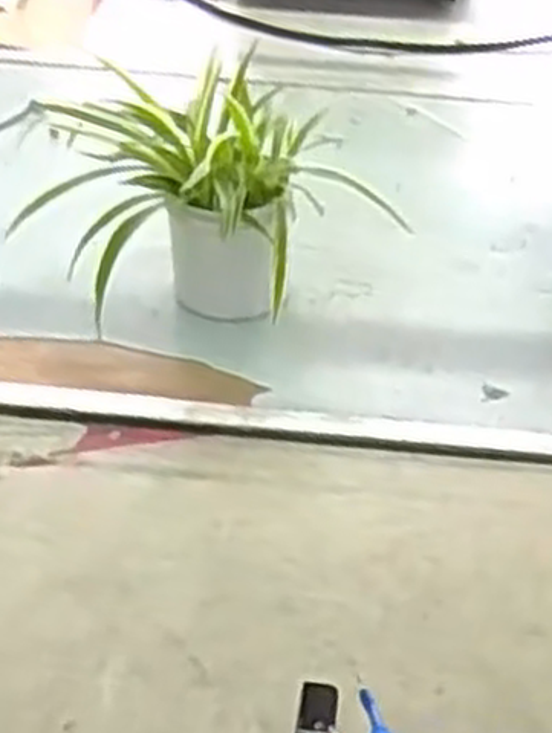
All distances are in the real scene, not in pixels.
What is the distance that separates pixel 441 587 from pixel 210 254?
0.324m

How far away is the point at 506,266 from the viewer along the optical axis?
93.5cm

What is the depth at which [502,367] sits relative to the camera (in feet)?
2.757

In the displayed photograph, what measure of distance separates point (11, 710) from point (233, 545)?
0.168m

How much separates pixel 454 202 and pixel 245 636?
1.625 ft

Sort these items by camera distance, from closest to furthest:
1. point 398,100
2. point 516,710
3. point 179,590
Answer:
point 516,710
point 179,590
point 398,100

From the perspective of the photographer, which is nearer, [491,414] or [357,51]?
[491,414]

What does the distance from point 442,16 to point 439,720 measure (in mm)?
939

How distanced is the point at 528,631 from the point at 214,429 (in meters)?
0.266

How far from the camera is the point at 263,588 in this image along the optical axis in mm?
684

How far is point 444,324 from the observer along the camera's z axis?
87.9 cm

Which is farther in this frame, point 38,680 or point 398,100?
point 398,100

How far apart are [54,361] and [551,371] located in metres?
0.370

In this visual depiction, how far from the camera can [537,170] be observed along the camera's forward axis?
3.469 ft

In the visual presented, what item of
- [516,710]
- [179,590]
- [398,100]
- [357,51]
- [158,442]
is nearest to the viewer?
[516,710]

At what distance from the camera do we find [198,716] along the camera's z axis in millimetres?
619

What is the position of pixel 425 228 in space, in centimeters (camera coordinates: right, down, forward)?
(12.8, -11.5, 97.4)

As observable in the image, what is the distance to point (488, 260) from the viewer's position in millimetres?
939

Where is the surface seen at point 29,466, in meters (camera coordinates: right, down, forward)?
(-0.166, 0.069, 0.773)

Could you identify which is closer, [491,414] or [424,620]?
[424,620]

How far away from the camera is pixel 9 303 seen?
87.9 centimetres

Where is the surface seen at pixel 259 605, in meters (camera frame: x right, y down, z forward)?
(-0.011, 0.146, 0.674)

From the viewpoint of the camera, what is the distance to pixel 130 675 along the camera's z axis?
0.642 m
